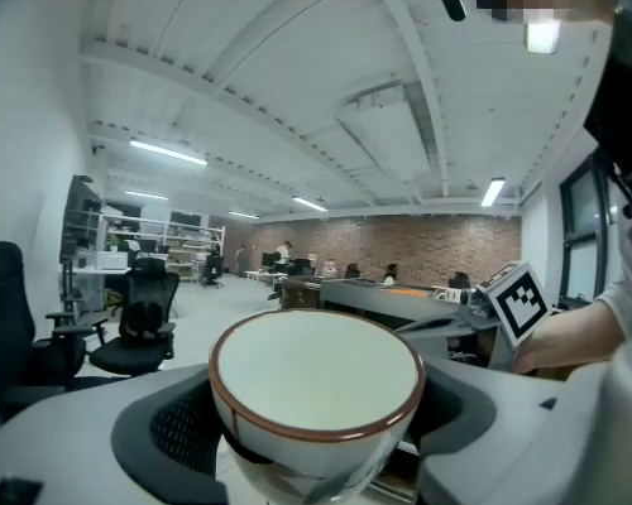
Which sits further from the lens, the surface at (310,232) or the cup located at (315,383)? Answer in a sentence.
For the cup located at (315,383) versus the surface at (310,232), the deeper object is the surface at (310,232).

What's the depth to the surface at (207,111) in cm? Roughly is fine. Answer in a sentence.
As far as I can tell, the surface at (207,111) is 195 cm from the camera.

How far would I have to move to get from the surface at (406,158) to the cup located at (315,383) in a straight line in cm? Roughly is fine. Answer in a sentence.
Measured in 3D, the distance from the surface at (406,158) to the cup located at (315,383) is 285 cm.

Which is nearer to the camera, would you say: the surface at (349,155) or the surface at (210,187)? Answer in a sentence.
Of the surface at (349,155) and the surface at (210,187), the camera is closer to the surface at (349,155).

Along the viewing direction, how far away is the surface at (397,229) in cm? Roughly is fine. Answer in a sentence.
The surface at (397,229) lies at roughly 445 cm from the camera.

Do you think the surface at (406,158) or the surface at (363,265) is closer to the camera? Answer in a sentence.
Between the surface at (406,158) and the surface at (363,265), the lens is nearest to the surface at (406,158).

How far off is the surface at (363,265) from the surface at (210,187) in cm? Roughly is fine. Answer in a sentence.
The distance from the surface at (210,187) to the surface at (363,265) is 444 cm.

